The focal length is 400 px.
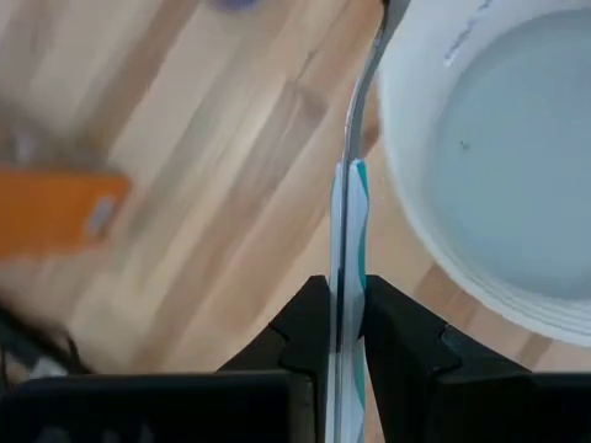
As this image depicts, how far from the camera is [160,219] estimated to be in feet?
1.085

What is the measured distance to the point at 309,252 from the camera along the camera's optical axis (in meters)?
0.314

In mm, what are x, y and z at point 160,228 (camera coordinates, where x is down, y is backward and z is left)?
(6, -331, 111)

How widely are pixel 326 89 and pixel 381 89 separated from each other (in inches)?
1.62

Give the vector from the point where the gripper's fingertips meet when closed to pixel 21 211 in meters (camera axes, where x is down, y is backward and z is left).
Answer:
(-0.026, -0.116, 0.166)

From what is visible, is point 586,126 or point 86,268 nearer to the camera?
point 586,126

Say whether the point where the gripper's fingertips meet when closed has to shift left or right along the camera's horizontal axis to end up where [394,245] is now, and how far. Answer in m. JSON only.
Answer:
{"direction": "right", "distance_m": 0.062}

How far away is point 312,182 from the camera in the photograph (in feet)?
1.022

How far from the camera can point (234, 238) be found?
322 mm

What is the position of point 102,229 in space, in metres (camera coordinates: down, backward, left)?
(0.006, -0.313, 0.150)

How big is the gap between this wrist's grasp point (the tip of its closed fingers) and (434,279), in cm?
21.5

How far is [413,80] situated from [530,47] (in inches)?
3.17

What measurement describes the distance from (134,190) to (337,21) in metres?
0.210

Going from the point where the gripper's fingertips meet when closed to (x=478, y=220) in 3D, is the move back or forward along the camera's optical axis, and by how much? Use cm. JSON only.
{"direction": "forward", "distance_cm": 17.7}

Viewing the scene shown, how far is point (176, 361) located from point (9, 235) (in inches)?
6.52

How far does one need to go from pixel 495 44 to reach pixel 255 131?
18.9 centimetres

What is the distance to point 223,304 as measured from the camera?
0.326 metres

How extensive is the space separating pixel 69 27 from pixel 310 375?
381mm

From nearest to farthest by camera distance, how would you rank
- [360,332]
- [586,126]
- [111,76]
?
1. [360,332]
2. [586,126]
3. [111,76]

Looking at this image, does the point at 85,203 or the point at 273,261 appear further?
the point at 273,261

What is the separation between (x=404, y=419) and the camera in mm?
73

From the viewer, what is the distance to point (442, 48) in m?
0.290

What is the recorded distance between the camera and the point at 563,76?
0.894 feet

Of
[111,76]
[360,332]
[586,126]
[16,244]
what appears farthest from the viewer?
[111,76]

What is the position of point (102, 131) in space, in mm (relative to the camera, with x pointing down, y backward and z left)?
(-75, -334, 160)

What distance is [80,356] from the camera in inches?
13.63

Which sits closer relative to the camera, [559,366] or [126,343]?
[559,366]
